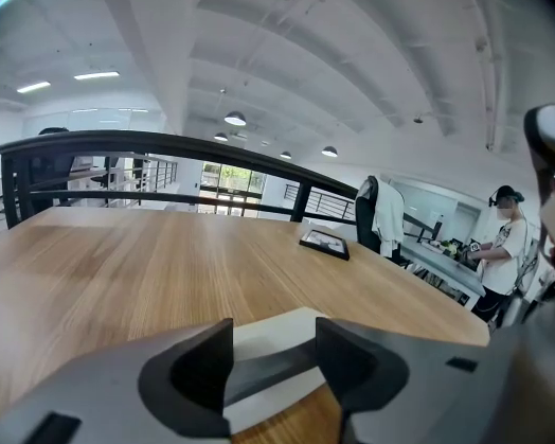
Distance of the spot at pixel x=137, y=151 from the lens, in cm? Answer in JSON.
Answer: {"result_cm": 45.4}
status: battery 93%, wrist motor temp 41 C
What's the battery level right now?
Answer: The battery is at 93%.
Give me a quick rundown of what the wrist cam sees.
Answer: The gripper is over a wooden tabletop in a bright, white-walled indoor space with hanging lamps and black railings. A small dark-framed flat object sits toward the far side of the table. On the right, a person in a white top and dark cap stands at another table.
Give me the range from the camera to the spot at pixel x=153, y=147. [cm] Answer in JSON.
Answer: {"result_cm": 47.3}
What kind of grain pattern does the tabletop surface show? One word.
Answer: Wood
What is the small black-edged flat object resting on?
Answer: The wooden tabletop
